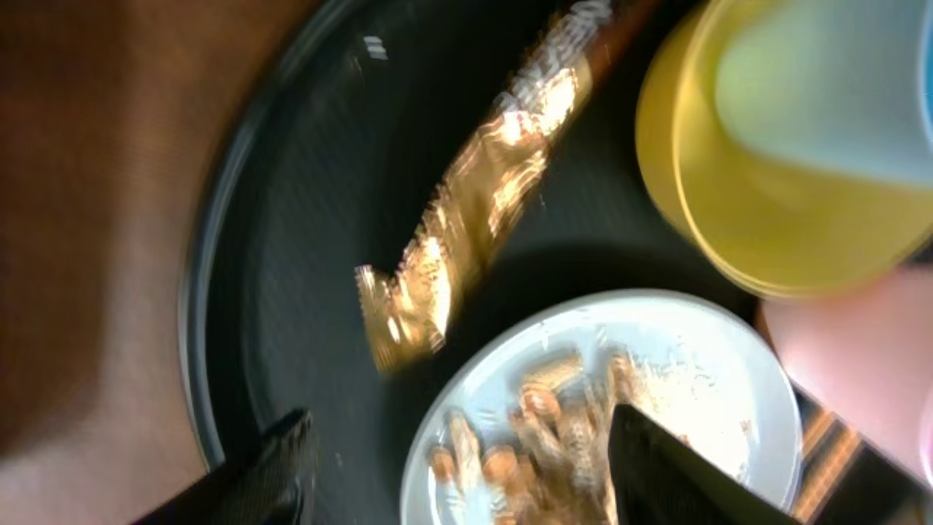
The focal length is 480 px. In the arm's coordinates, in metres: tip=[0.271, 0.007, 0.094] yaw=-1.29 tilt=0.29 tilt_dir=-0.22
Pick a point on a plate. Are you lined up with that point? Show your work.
Plate: pixel (672, 328)
Where the gripper would land: (433, 308)
Error right in the picture ≈ 0.102 m
Error up in the picture ≈ -0.015 m
Picture right, in the arm's axes = (cos(yaw), sin(yaw)) = (cos(-1.29), sin(-1.29)) = (0.277, -0.961)
Picture up, in the arm's axes = (-sin(yaw), cos(yaw)) = (0.961, 0.277)
Move = error right × picture right + error up × picture up = 0.102 × (0.277, -0.961) + (-0.015) × (0.961, 0.277) = (0.014, -0.102) m
Target = tip + move = (0.271, 0.007) + (0.014, -0.102) = (0.285, -0.095) m
Length of the move = √(0.014² + (-0.102)²) = 0.103 m
Lined up (within 0.02 m)? 0.103 ≥ 0.02, so no
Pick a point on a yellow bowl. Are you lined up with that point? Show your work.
Yellow bowl: pixel (802, 228)
Where the gripper would land: (433, 308)
Error right in the picture ≈ 0.155 m
Error up in the picture ≈ 0.028 m
Picture right, in the arm's axes = (cos(yaw), sin(yaw)) = (cos(-1.29), sin(-1.29)) = (0.277, -0.961)
Picture up, in the arm's axes = (-sin(yaw), cos(yaw)) = (0.961, 0.277)
Move = error right × picture right + error up × picture up = 0.155 × (0.277, -0.961) + 0.028 × (0.961, 0.277) = (0.070, -0.141) m
Target = tip + move = (0.271, 0.007) + (0.070, -0.141) = (0.341, -0.134) m
Length of the move = √(0.070² + (-0.141)²) = 0.157 m
Lined up (within 0.02 m)? 0.157 ≥ 0.02, so no
